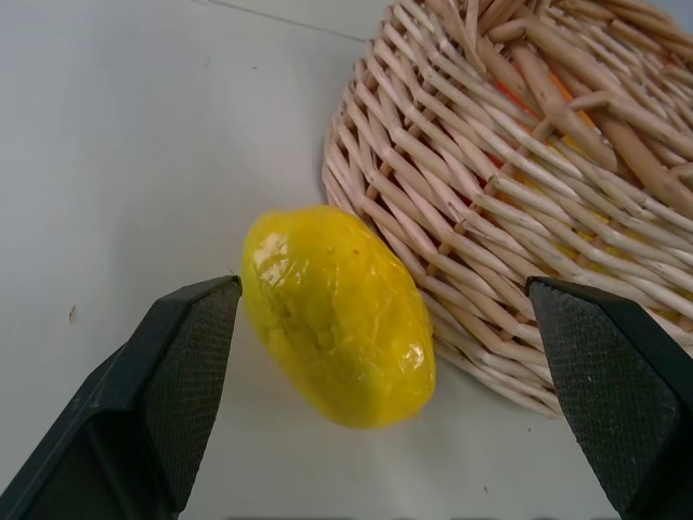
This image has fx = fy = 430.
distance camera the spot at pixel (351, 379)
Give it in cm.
Approximately 11.5 cm.
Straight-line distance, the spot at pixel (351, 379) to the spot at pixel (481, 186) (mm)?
About 67 mm apart.
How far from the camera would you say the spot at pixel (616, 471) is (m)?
Looks like 0.069 m.
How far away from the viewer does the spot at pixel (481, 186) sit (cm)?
Its depth is about 12.6 cm.
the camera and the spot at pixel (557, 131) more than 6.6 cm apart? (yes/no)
yes
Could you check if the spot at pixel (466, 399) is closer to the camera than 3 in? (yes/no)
no
